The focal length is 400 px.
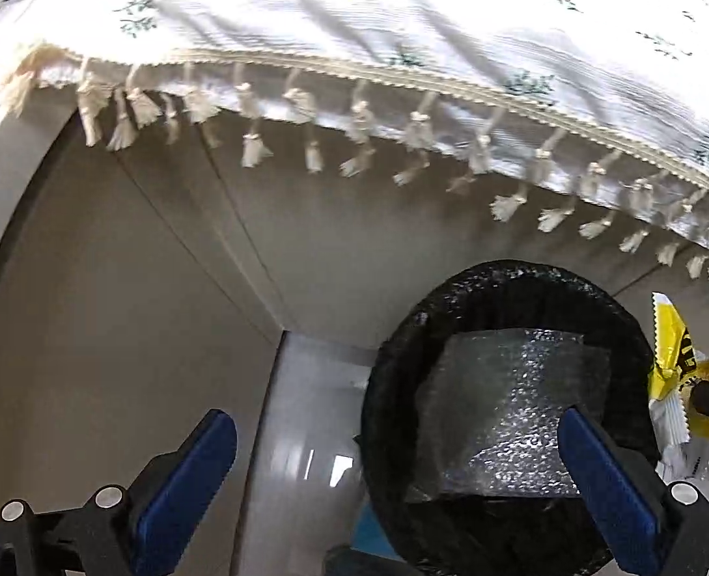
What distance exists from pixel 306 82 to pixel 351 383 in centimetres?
79.4

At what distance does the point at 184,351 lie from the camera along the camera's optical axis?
1.361ft

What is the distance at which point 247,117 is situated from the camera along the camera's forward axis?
192mm

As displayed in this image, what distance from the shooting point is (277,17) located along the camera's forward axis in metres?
0.14

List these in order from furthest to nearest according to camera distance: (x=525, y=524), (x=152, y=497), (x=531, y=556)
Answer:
(x=525, y=524) → (x=531, y=556) → (x=152, y=497)

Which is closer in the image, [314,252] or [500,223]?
[500,223]

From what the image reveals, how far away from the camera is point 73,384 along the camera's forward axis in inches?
9.08

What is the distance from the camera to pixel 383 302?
540mm

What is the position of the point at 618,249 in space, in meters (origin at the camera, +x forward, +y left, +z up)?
(0.276, -0.215, 0.034)

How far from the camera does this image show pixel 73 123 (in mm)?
184

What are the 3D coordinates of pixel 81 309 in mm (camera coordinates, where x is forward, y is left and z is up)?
(234, 193, -13)

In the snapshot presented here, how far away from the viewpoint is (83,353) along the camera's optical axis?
241 millimetres

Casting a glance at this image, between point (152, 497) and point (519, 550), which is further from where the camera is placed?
point (519, 550)

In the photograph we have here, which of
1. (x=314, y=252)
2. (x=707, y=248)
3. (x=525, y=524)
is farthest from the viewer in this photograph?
(x=314, y=252)

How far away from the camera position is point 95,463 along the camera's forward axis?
256mm

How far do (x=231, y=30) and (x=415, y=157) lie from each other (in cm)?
12.1

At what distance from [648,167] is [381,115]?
0.14 metres

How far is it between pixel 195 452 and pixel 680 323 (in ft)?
0.69

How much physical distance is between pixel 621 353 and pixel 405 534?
0.25 metres

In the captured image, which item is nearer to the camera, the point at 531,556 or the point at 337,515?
the point at 531,556

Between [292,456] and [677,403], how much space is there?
0.83 meters

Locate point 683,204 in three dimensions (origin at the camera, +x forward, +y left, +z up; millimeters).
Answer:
(159, -176, 49)

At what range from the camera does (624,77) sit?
123 millimetres
